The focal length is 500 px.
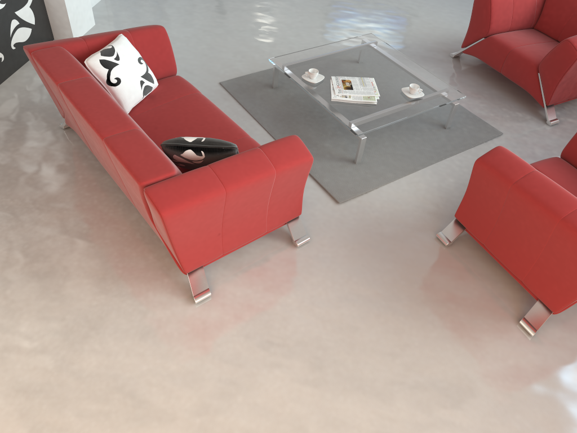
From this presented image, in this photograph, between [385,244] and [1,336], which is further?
[385,244]

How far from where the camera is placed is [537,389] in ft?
8.27

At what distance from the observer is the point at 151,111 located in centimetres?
328

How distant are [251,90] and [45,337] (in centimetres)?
256

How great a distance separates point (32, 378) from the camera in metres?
2.36

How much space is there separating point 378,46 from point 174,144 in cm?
253

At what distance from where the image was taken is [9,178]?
3.28m

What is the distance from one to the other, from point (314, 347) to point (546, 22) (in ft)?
12.8

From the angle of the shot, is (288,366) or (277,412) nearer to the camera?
(277,412)

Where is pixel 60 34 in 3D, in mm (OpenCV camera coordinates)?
(-2077, -1657, 4542)

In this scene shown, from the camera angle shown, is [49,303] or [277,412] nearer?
[277,412]

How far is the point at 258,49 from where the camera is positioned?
476 centimetres

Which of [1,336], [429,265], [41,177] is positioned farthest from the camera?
[41,177]

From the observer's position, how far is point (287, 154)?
2617 mm

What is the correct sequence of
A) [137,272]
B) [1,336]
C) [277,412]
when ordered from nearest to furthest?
[277,412], [1,336], [137,272]

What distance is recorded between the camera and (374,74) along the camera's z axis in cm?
402

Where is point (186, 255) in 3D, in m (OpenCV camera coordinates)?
(-0.53, 0.20, 2.59)

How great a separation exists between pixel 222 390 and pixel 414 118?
2744 mm

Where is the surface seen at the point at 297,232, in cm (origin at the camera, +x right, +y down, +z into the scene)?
(6, 10, 306)

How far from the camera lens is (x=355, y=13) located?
5.50 meters

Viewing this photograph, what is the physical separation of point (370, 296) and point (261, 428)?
962mm

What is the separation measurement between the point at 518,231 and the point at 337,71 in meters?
1.98

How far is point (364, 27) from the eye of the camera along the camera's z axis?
5277 mm
